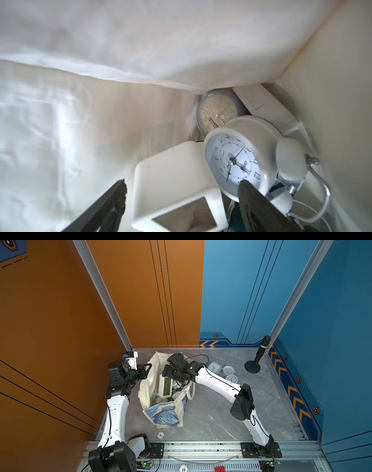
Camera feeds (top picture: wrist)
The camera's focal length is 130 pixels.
[request] sideways move needed to align with the alarm clock at pixel (235, 158)?
[reply] right by 5.8 cm
[request] if the hand moves 10 cm straight ahead, does it still fall short of the alarm clock at pixel (235, 158)
Yes or no?
[reply] no
